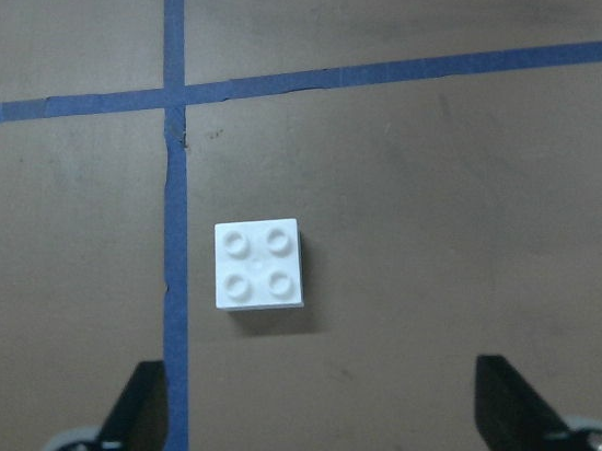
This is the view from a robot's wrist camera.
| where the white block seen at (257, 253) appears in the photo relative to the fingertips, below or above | above |
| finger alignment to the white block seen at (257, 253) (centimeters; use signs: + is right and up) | (-2.0, 3.0) |
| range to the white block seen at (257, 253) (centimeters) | 19.0 |
